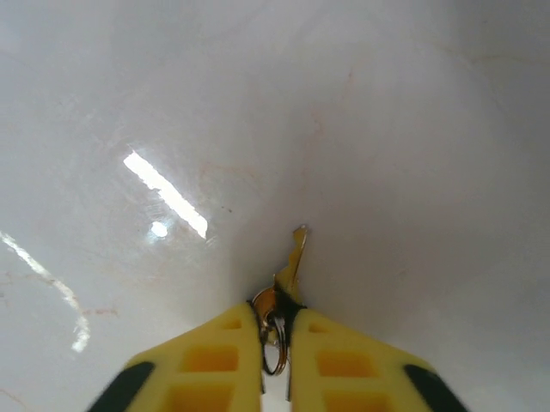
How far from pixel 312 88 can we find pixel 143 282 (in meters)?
0.07

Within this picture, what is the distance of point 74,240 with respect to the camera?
0.09 meters

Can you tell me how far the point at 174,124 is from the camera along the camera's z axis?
0.08 meters

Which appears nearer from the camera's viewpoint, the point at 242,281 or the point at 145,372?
the point at 145,372

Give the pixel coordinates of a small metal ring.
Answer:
(273, 342)

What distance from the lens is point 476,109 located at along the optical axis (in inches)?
2.88

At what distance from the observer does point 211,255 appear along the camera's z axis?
8.9 centimetres

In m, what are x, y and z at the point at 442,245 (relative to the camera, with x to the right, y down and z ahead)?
(0.042, 0.010, 0.083)

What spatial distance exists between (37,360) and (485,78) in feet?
0.48

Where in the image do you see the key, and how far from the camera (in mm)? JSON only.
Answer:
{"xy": [295, 257], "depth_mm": 87}

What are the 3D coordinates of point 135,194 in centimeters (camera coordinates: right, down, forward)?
(-3.5, -0.3, 8.5)

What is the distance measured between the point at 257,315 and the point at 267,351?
0.045 feet

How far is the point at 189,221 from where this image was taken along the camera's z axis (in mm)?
86

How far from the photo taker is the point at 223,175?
82mm

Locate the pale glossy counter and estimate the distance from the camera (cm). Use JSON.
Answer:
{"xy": [387, 129], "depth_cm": 7.6}

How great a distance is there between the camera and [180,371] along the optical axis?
6.2 cm

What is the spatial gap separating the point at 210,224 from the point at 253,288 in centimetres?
2.1

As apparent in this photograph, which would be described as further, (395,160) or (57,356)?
(57,356)

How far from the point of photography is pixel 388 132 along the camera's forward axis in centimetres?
7.6
